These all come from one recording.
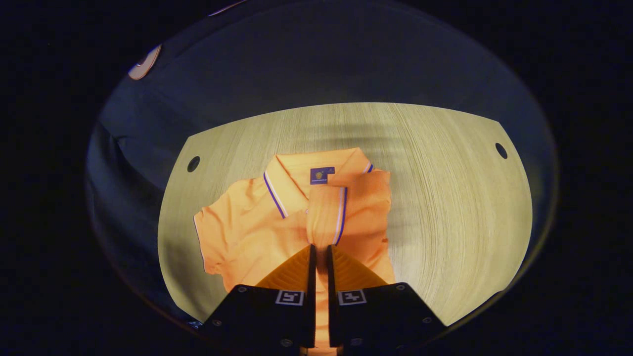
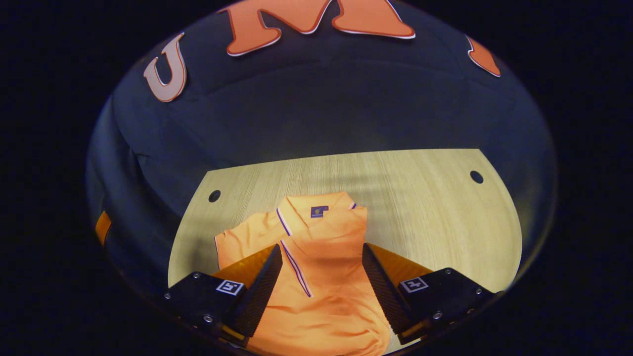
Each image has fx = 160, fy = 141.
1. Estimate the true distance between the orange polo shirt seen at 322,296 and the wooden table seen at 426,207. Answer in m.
0.318
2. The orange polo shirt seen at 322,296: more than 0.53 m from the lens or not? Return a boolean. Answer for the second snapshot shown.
false
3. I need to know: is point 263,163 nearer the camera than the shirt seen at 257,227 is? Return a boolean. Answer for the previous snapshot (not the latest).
false
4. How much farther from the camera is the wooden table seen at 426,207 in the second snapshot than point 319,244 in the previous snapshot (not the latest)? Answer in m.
0.163
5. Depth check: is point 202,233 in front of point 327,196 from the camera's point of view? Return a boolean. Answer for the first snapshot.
false
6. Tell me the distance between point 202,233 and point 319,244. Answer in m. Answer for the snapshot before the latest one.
0.271
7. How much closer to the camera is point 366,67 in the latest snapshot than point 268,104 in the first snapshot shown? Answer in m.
0.114
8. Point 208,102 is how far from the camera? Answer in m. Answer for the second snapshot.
0.296
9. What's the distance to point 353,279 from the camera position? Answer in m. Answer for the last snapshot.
0.237
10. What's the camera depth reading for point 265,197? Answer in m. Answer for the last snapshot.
0.433
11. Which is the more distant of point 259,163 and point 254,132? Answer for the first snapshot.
point 254,132
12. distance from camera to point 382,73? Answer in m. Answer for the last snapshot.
0.236
